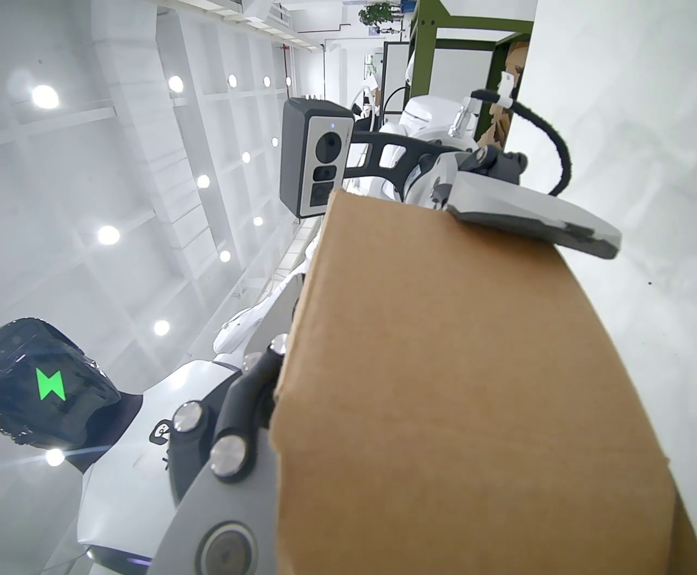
The z-distance from the camera to the spot at (116, 98) is 2.93 m.
The z-distance from the camera to the spot at (474, 240) is 0.08 m.
The z-distance from the camera to the spot at (177, 268) is 4.08 m.
The z-distance from the camera to the spot at (141, 13) is 2.88 m.
The z-distance from the camera to the spot at (234, 364) is 0.49 m.
The z-distance from the camera to the spot at (386, 245) is 0.07 m.
